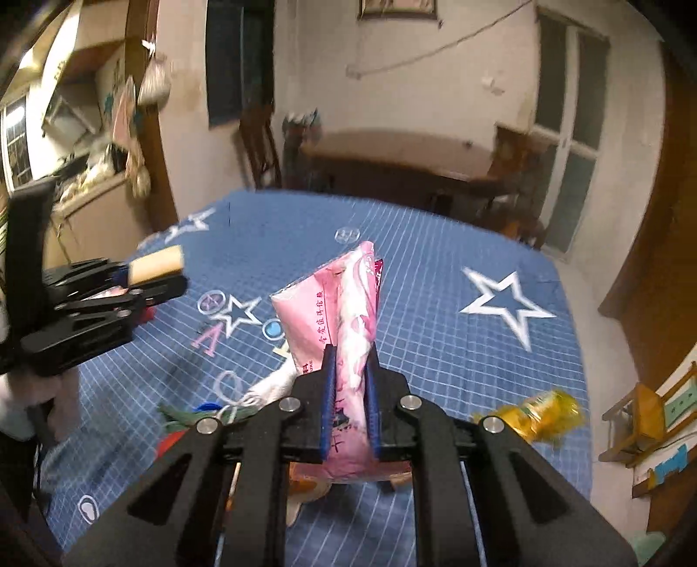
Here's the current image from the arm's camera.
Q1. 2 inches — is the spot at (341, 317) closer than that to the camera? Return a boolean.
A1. False

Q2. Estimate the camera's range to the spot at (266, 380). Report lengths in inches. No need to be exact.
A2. Roughly 8 inches.

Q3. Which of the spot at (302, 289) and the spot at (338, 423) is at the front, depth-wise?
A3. The spot at (338, 423).

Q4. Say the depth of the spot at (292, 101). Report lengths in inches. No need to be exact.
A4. Roughly 71 inches.

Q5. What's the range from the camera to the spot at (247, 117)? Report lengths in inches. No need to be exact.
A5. Roughly 51 inches.

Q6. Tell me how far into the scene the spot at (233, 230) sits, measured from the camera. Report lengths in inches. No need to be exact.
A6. Roughly 18 inches.

